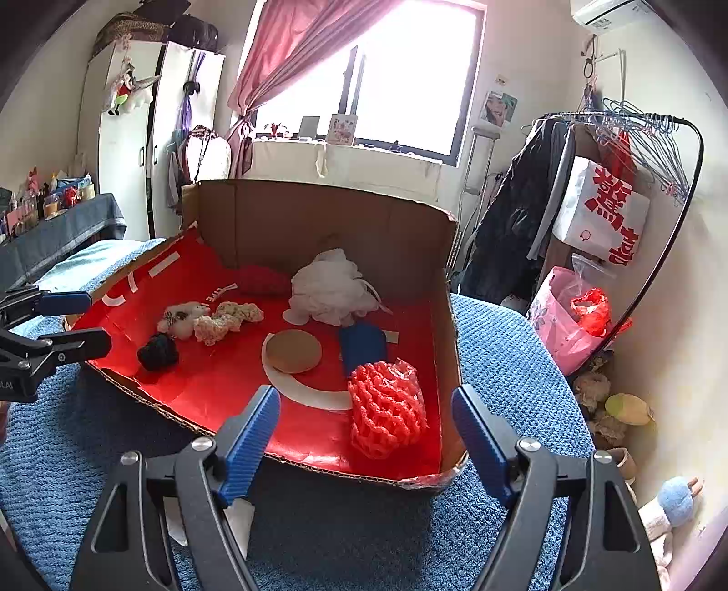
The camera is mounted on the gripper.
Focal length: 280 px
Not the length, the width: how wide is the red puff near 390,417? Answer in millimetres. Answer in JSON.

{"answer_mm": 49}

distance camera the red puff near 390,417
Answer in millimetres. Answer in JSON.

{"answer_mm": 171}

